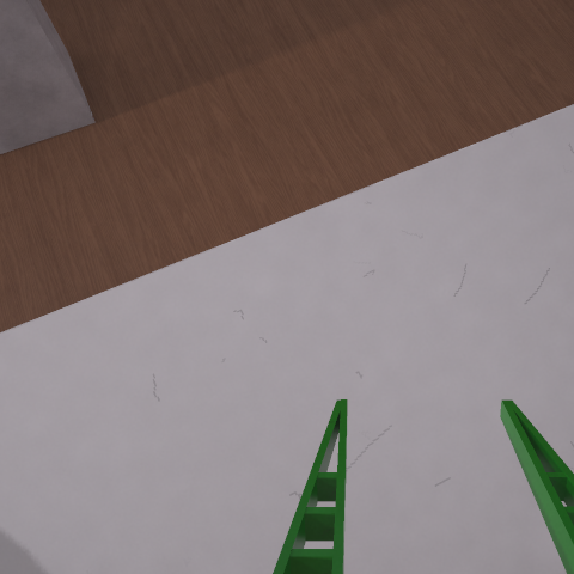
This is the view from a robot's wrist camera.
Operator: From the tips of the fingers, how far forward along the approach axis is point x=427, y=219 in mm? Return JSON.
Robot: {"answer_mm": 169}
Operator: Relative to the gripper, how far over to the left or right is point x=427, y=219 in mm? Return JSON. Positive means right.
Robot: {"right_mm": 20}
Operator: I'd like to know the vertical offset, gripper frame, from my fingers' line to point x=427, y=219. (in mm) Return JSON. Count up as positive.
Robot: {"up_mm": 10}
